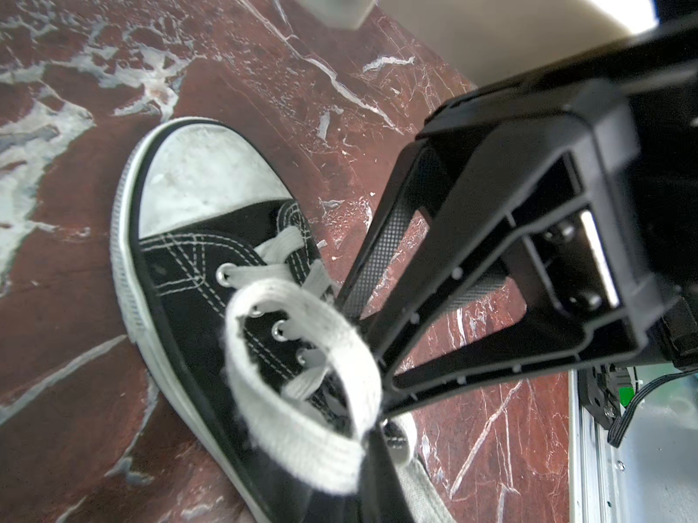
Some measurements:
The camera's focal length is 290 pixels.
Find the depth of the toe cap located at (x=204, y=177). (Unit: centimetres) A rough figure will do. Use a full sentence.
The distance from the camera to the toe cap located at (x=204, y=177) comes out to 13 cm.
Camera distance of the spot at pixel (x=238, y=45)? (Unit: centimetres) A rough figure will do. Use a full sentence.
From where the picture was taken, the spot at pixel (x=238, y=45) is about 22 cm away.
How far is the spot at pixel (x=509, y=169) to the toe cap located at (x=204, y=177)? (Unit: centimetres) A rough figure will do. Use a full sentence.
The estimated distance from the toe cap located at (x=204, y=177) to the spot at pixel (x=509, y=169) is 12 cm.
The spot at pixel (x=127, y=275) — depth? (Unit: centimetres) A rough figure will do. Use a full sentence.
The distance from the camera to the spot at pixel (x=127, y=275) is 12 cm.
